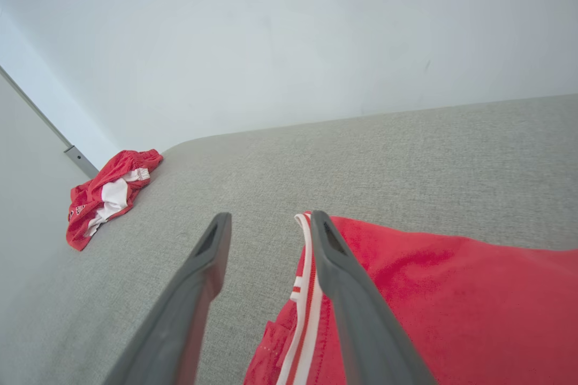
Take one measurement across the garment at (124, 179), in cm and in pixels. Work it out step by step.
True size ≈ 21.9 cm
Opposite edges: (68, 227), (157, 152)
Apparent size = √((157 − 68)² + (227 − 152)²) = 116 px
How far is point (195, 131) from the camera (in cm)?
80.2
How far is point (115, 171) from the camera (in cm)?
43.3
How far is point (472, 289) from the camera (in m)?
0.129
